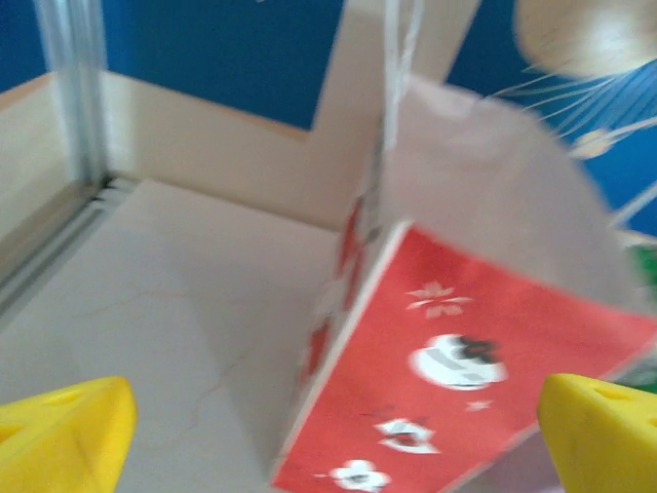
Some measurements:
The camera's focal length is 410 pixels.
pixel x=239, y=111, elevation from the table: 12.6 cm
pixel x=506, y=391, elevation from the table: 19.4 cm
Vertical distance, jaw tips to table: 26.0 cm
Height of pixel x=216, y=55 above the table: 18.3 cm
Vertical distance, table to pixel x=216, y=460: 0.0 cm
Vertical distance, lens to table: 34.5 cm
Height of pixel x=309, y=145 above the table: 11.0 cm
